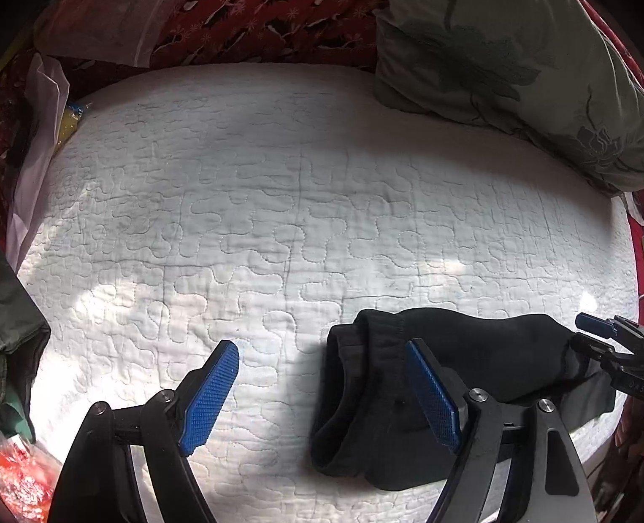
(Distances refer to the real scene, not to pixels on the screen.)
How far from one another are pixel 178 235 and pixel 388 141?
0.20m

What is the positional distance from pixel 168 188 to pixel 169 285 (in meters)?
0.09

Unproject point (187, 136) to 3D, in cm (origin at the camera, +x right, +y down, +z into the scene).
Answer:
(-12.9, -12.2, 20.7)

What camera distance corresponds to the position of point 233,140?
0.682ft

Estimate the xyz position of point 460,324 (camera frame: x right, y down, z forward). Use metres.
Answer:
(0.091, 0.040, 0.151)

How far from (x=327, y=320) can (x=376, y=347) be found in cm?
5.2

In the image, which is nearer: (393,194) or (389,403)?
(389,403)

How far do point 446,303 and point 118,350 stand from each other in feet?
0.90

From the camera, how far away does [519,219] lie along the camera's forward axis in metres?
0.21

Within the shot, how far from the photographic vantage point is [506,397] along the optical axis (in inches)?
5.53

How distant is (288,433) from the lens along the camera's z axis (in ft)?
0.52

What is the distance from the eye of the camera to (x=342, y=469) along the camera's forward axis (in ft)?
0.39

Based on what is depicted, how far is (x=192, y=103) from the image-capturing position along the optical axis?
0.712ft

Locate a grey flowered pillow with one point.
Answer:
(518,77)

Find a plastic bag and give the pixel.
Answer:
(42, 123)

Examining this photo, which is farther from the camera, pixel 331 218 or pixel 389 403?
pixel 331 218

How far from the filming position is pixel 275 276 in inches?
7.23

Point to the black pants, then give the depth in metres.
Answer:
(477, 364), 0.145 metres

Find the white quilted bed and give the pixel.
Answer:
(276, 195)

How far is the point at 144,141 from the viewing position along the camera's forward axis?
205 millimetres
